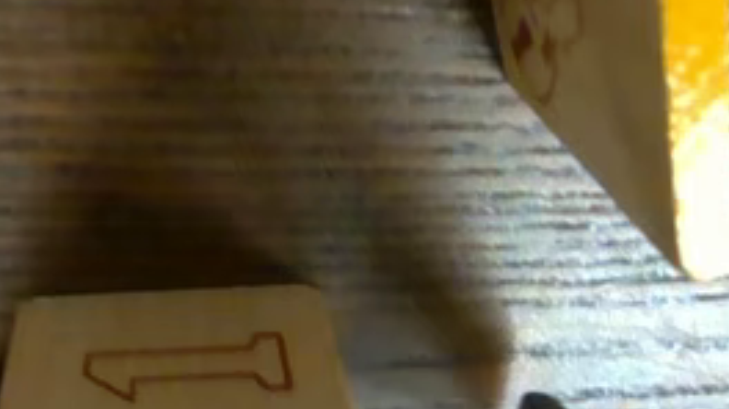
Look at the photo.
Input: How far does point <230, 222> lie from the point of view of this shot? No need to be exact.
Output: ~0.09 meters
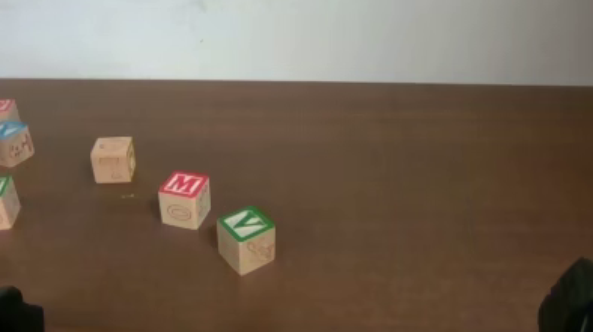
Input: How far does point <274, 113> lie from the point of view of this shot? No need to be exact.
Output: ~0.54 meters
